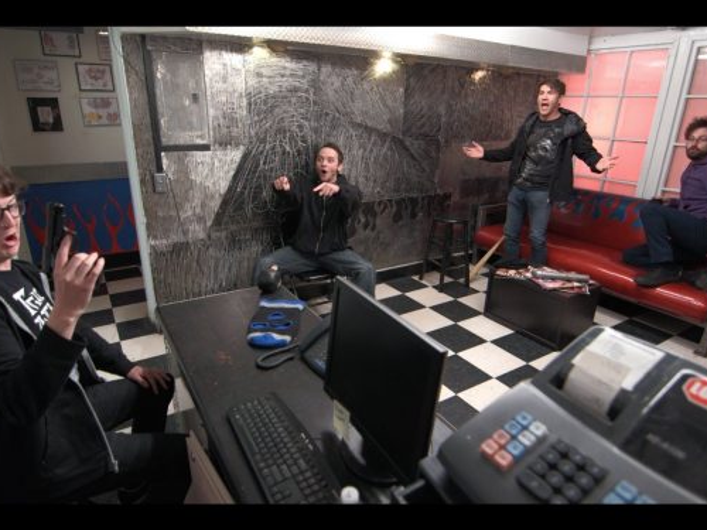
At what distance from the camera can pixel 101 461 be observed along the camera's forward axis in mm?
1175

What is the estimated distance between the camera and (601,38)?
4.17m

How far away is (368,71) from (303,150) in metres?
0.78

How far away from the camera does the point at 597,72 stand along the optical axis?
14.2 ft

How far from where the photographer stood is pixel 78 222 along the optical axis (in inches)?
147

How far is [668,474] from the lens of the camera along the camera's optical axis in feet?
2.05

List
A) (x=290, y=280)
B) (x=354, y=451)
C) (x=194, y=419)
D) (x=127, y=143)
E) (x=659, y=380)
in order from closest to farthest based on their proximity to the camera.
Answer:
(x=659, y=380) → (x=354, y=451) → (x=194, y=419) → (x=127, y=143) → (x=290, y=280)

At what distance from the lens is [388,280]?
3922mm

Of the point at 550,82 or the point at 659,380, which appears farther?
the point at 550,82

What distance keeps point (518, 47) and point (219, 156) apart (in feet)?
8.65

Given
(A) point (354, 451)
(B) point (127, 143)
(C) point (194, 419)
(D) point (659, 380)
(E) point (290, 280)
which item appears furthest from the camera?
(E) point (290, 280)

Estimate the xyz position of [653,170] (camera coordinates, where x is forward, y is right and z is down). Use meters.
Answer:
(3.93, 2.64, -0.83)

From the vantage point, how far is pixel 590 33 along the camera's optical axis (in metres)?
4.20

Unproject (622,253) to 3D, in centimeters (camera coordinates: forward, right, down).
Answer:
(343, 207, -9)

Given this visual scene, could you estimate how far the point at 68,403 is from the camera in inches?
46.0

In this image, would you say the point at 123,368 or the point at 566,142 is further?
the point at 566,142

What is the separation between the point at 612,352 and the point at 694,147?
2981 millimetres

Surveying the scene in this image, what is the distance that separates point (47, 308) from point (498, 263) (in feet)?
9.28

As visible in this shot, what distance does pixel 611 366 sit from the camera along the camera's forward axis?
2.47 ft

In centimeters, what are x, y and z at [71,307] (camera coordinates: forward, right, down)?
(97, -64, 10)

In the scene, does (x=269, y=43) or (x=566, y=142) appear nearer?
(x=269, y=43)

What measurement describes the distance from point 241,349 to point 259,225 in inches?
67.3

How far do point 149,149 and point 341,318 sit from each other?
205 cm
